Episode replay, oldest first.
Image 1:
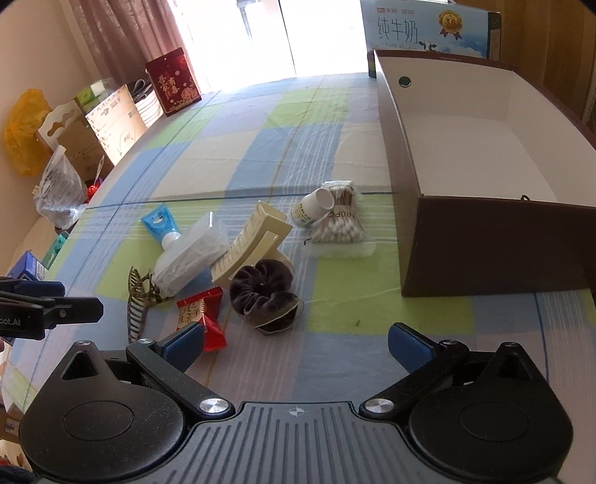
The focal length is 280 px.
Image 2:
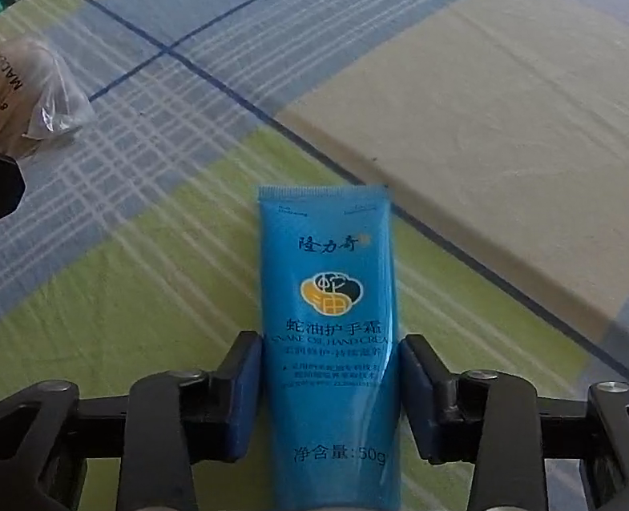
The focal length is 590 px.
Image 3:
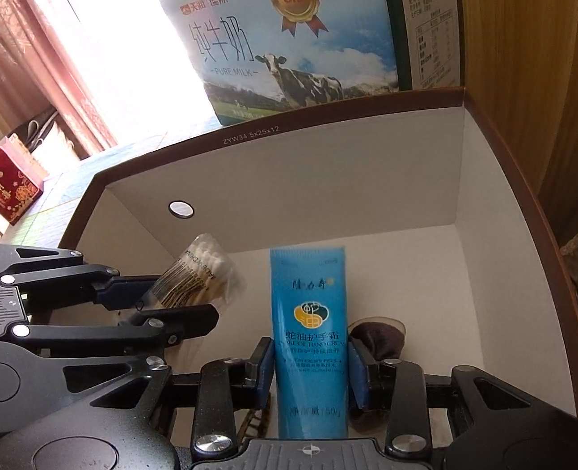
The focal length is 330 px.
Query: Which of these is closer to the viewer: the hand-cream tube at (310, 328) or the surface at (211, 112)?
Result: The hand-cream tube at (310, 328).
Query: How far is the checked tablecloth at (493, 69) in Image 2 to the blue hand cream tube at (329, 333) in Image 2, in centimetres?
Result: ~15 centimeters.
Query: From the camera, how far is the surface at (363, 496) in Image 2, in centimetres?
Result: ~12 centimeters.
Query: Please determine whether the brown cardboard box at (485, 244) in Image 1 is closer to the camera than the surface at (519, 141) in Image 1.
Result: Yes.
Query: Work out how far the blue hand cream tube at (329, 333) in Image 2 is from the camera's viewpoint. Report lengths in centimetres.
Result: ~14 centimeters.
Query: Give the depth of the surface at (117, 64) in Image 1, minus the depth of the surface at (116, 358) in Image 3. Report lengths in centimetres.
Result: 123 centimeters.
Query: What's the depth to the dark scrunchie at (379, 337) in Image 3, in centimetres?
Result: ~17 centimeters.
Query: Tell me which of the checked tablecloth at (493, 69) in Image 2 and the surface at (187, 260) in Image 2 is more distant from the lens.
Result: The checked tablecloth at (493, 69) in Image 2.
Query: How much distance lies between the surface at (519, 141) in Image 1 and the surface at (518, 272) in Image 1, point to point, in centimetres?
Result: ~31 centimeters.
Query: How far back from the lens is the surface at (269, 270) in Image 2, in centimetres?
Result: ~16 centimeters.
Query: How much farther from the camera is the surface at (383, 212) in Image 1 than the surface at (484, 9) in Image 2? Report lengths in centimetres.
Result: 4 centimeters.
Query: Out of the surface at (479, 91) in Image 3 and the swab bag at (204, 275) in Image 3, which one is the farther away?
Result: The surface at (479, 91) in Image 3.
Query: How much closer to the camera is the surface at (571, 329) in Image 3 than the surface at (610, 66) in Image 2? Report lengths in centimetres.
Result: 17 centimeters.
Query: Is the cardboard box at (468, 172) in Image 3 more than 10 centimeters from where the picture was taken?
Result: Yes.
